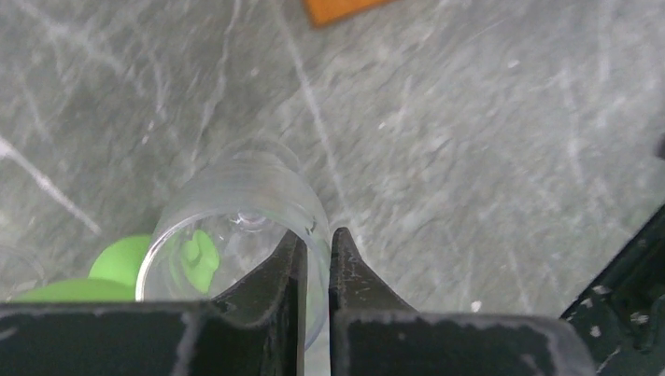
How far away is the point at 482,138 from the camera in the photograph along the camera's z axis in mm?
347

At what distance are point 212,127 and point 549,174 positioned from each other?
29.6 centimetres

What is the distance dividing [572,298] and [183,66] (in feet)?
1.30

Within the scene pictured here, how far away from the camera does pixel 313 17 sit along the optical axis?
0.29 metres

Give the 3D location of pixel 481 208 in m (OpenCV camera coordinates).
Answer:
(0.131, 0.018, 0.351)

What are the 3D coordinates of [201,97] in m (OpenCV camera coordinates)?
(-0.097, -0.067, 0.299)

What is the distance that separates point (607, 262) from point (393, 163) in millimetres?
241

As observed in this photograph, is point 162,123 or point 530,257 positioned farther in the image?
point 530,257

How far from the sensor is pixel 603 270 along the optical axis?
0.39m

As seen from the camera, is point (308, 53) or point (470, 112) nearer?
point (308, 53)

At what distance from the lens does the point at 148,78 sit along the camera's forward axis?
0.29 meters

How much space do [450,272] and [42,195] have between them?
0.32m

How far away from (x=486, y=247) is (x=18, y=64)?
0.38 m

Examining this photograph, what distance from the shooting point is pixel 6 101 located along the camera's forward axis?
0.899 feet

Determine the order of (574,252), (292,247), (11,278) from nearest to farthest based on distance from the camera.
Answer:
1. (292,247)
2. (11,278)
3. (574,252)

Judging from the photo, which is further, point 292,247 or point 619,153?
point 619,153

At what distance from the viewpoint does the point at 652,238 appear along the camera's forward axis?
1.273 feet

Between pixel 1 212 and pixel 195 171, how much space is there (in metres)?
0.13

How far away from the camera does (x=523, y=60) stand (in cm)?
34.9

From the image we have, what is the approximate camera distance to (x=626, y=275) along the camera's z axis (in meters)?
0.38

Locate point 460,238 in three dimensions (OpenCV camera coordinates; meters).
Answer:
(0.112, 0.044, 0.349)

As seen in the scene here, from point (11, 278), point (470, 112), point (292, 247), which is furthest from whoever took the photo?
point (470, 112)

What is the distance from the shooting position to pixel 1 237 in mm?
280
